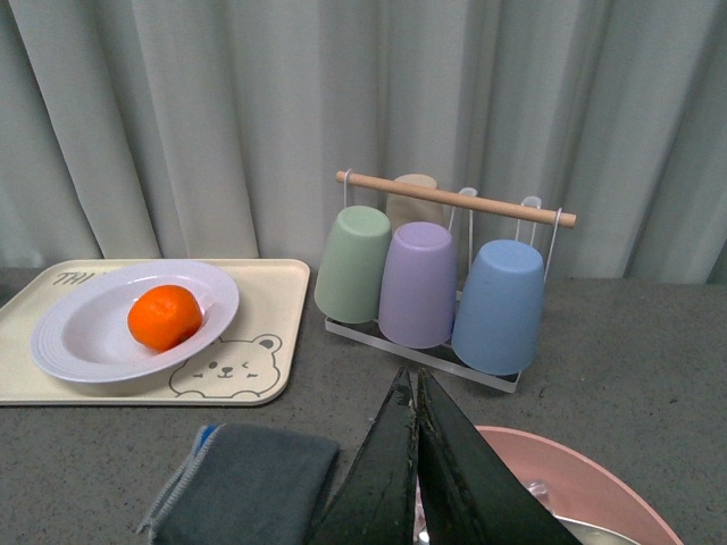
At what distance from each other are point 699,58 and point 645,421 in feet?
1.312

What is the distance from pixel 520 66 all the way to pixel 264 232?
40.4 cm

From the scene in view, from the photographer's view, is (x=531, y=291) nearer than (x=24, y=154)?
Yes

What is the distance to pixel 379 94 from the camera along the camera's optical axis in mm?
556

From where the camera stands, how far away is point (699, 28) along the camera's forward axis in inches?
18.94

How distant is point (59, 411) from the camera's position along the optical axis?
449 mm

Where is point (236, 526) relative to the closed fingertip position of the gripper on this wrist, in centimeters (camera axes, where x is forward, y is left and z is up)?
(23.3, 10.2, -16.2)

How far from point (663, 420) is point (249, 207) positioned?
1.795 feet

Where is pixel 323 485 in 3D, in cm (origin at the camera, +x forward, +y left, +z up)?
(36.7, 3.3, -16.9)

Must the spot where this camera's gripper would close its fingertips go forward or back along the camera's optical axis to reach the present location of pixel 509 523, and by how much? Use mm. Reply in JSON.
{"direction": "back", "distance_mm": 40}

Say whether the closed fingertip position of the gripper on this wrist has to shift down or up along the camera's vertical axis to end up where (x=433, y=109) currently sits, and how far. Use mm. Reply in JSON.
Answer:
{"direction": "up", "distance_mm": 227}

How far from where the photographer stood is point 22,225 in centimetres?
65.1

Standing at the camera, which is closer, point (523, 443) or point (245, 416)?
point (523, 443)

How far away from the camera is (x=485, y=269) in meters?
0.381

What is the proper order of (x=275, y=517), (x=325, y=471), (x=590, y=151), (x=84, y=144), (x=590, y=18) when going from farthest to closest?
(x=590, y=151)
(x=84, y=144)
(x=590, y=18)
(x=325, y=471)
(x=275, y=517)

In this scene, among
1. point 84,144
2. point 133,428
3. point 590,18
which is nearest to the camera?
point 133,428

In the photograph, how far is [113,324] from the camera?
22.24 inches

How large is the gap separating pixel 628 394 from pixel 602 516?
234 millimetres

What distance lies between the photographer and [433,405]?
0.084 meters

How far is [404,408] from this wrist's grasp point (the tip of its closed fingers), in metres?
0.017

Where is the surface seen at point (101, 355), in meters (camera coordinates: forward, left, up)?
(0.514, 0.300, -0.089)

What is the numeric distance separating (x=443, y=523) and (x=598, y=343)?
1.752 feet

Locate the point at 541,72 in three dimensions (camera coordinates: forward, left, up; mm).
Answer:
(525, -208, 241)

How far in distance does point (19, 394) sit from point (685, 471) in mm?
643

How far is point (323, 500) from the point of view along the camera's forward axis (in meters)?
0.367

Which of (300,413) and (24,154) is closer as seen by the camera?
(300,413)

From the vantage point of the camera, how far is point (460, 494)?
0.065 metres
